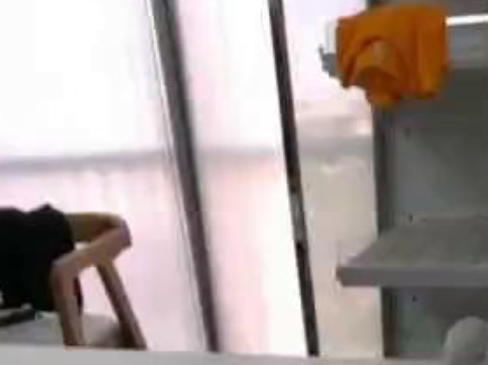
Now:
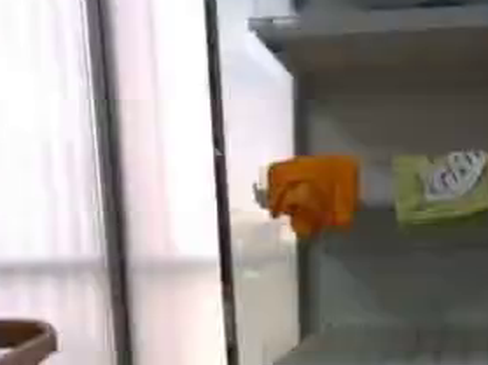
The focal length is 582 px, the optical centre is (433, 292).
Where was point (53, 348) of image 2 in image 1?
[126, 243]
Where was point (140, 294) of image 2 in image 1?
[209, 183]
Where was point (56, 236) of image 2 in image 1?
[123, 126]
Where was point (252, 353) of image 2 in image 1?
[324, 251]
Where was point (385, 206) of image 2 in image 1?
[481, 68]
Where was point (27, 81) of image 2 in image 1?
out of view
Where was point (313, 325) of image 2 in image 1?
[393, 217]
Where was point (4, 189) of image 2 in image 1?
[65, 73]
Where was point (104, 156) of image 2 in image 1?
[160, 30]
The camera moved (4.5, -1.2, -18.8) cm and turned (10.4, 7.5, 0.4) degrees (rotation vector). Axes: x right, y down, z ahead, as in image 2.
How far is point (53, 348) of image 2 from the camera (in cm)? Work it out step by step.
Same point in image 1: (126, 243)
Lens distortion: too large to triangulate
Depth ≈ 163.2 cm
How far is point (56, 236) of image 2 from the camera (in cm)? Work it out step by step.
Same point in image 1: (123, 126)
Lens distortion: small
Corrected for the turn = (123, 126) rotated by (-10.4, -7.5, -0.4) degrees = (30, 230)
Disparity in x = 30 − 56 = -26 px
Pixels from centre = 30 − 433 = -403 px
Depth = (focal length × move right − pixels from centre × move ahead) / disparity = (582 × 4.5 − (-403) × (-18.8)) / (-26) = (2619 − 7576.4) / (-26) = -4957.4 / (-26) = 190.7 cm
